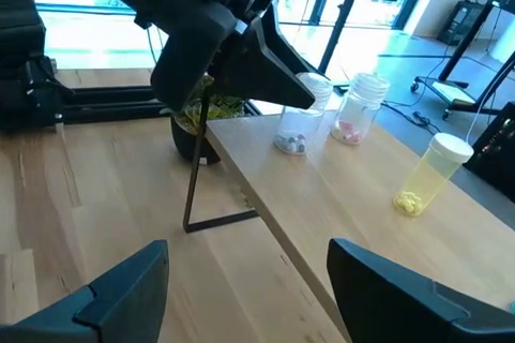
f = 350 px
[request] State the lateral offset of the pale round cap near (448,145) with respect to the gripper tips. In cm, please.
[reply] 14 cm to the right
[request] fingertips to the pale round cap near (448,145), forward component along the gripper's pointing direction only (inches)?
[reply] 5 in
